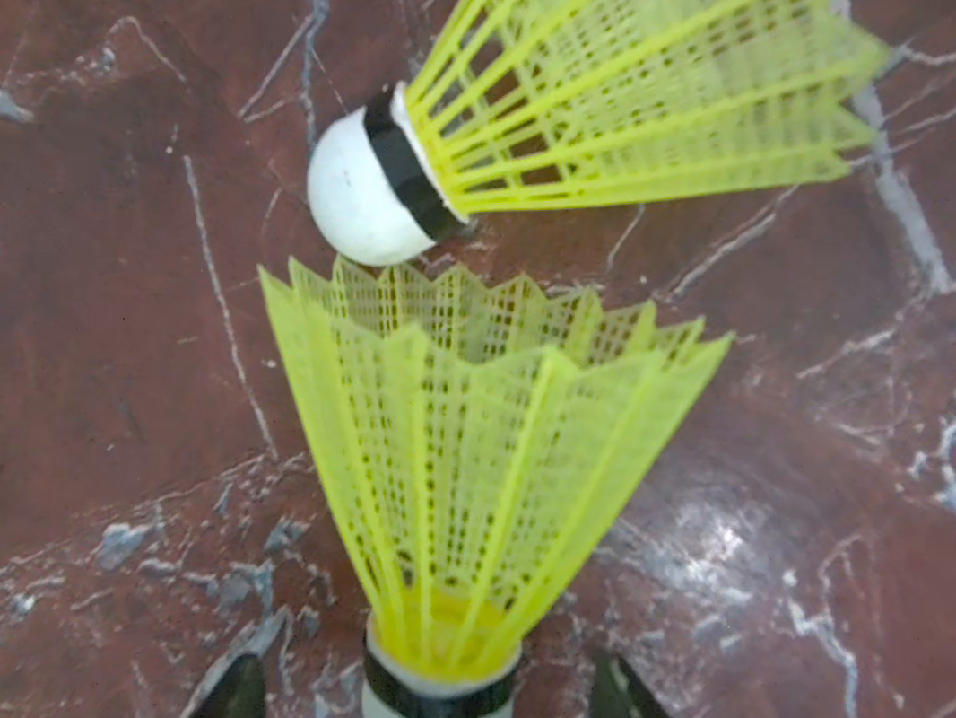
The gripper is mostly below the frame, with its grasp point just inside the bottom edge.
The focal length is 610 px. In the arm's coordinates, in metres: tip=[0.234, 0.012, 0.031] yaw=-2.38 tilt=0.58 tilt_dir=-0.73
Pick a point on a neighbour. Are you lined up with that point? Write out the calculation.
Neighbour: at (379, 182)
Spot straight below the gripper: (428, 686)
Error right in the image ~ -0.007 m
Error up in the image ~ 0.075 m
Image right, in the arm's axes = (cos(yaw), sin(yaw)) = (cos(-2.38), sin(-2.38)) = (-0.724, -0.690)
Image up, in the arm's axes = (-sin(yaw), cos(yaw)) = (0.690, -0.724)
Move = error right * image right + error up * image up = -0.007 * (-0.724, -0.690) + 0.075 * (0.690, -0.724) = (0.057, -0.049) m
New position = tip + move = (0.234, 0.012) + (0.057, -0.049) = (0.291, -0.037) m
Length of the move = sqrt(0.057**2 + (-0.049)**2) = 0.075 m
Lined up (within 0.02 m)? 0.075 >= 0.02, so no
